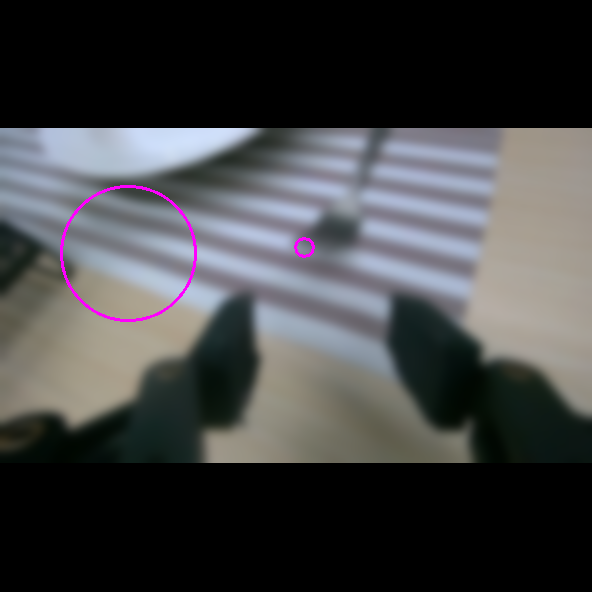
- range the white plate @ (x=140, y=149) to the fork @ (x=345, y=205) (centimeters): 16.5
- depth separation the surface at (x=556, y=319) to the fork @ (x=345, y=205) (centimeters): 4.5
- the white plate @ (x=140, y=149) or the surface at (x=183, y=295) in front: surface at (x=183, y=295)
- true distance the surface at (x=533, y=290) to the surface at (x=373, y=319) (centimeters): 7.5
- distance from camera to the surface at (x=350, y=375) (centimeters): 13.4
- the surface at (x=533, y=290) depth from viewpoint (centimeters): 13.9
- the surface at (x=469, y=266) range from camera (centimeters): 14.9
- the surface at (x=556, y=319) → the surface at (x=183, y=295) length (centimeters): 18.1
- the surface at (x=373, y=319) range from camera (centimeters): 14.4
